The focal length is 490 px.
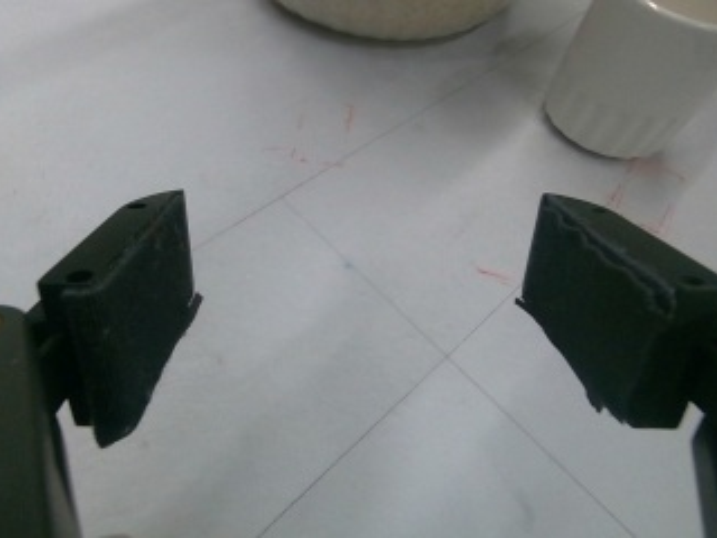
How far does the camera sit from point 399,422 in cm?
15.9

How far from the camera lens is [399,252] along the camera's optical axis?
0.645ft

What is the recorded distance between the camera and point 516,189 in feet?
0.736

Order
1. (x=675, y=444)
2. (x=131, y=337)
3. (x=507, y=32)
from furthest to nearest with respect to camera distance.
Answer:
(x=507, y=32) → (x=675, y=444) → (x=131, y=337)

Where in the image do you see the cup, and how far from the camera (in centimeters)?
[653,68], 19.7 centimeters

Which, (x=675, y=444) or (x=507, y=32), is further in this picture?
(x=507, y=32)

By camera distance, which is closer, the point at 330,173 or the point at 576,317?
the point at 576,317

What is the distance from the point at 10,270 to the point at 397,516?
6.17 inches

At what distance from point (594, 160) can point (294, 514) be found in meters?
0.208

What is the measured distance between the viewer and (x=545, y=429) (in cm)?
16.5

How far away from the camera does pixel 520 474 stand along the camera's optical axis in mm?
156

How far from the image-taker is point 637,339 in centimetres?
8.0

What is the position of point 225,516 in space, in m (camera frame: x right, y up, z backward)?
(-0.038, -0.071, -0.136)

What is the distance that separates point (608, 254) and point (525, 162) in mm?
159

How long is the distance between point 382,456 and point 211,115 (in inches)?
6.57

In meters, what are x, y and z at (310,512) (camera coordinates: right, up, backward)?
(-0.014, -0.071, -0.141)

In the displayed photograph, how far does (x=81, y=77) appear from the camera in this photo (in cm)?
22.6

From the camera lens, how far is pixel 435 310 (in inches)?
7.24
